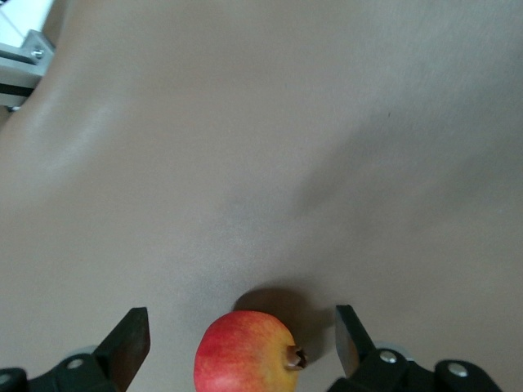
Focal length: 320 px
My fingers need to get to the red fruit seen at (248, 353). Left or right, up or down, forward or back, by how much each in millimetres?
right: 1 mm, down: 53 mm and forward: 47 mm
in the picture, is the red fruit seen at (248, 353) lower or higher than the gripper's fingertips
lower
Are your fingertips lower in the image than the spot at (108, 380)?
no
